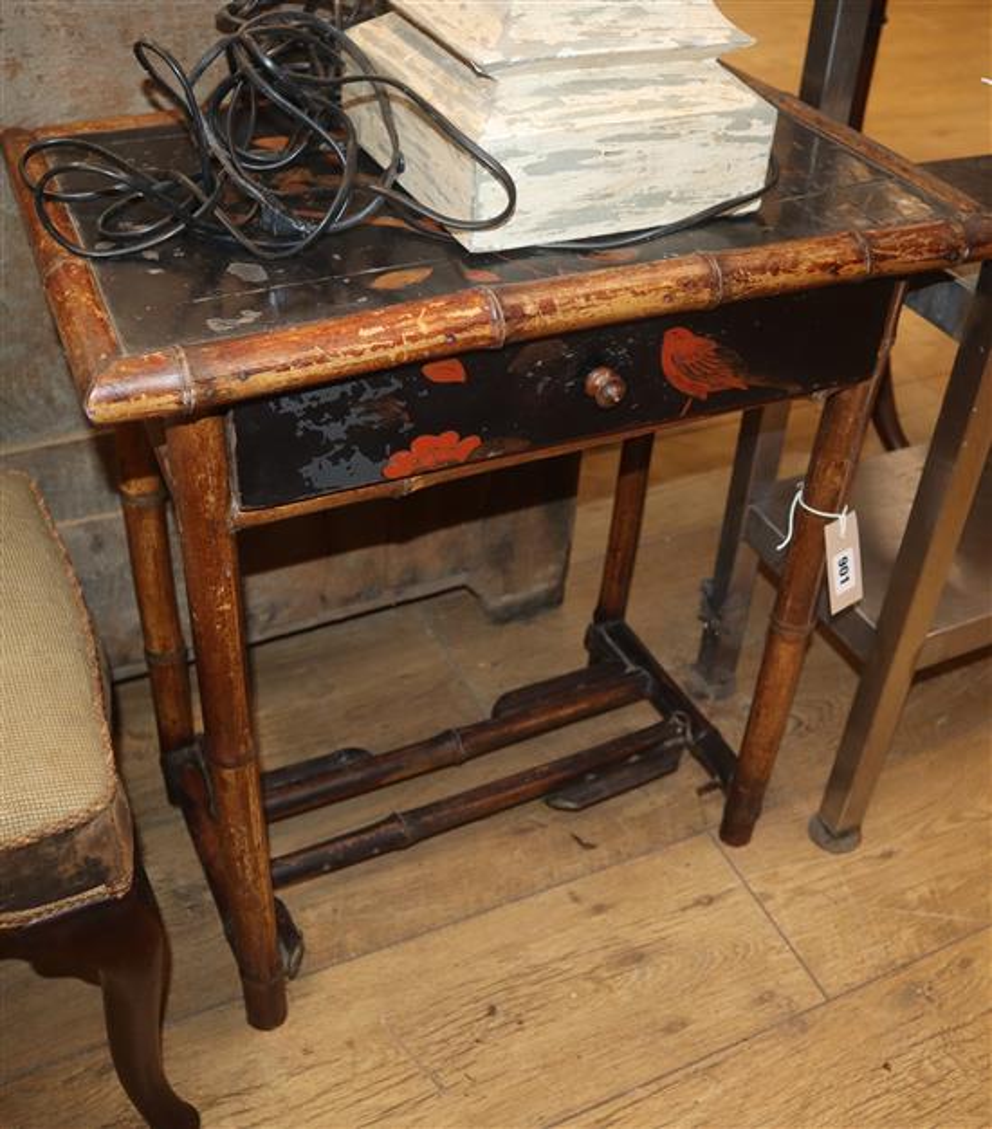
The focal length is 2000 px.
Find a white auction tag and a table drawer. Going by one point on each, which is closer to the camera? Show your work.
White auction tag: pixel (843, 563), depth: about 173.7 cm
Table drawer: pixel (551, 390), depth: about 143.4 cm
Depths: 143.4 < 173.7
Closer to the camera: table drawer
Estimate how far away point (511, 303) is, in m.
1.352
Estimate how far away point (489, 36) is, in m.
1.390
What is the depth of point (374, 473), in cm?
141.0
